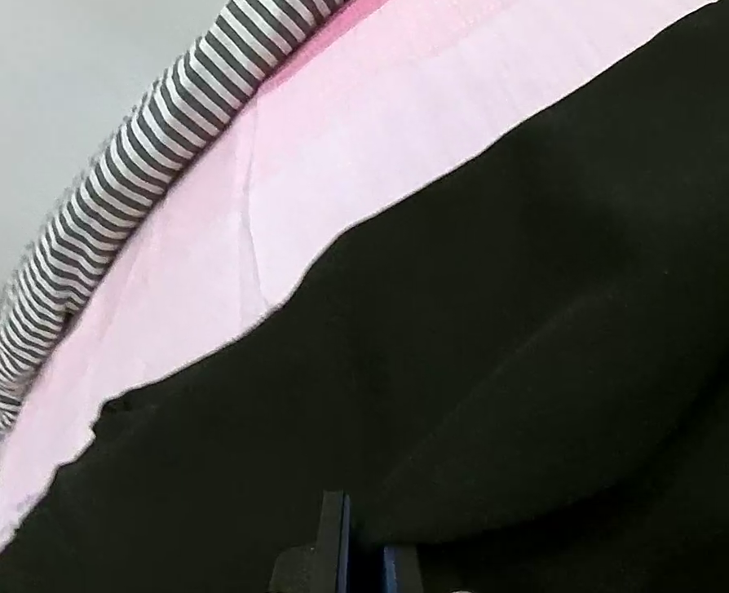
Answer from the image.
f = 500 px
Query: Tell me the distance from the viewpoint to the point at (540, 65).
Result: approximately 8.3 inches
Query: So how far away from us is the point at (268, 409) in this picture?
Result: approximately 8.7 inches
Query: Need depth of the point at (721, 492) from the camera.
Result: approximately 3.6 inches
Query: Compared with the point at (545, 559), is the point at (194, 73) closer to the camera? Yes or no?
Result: no
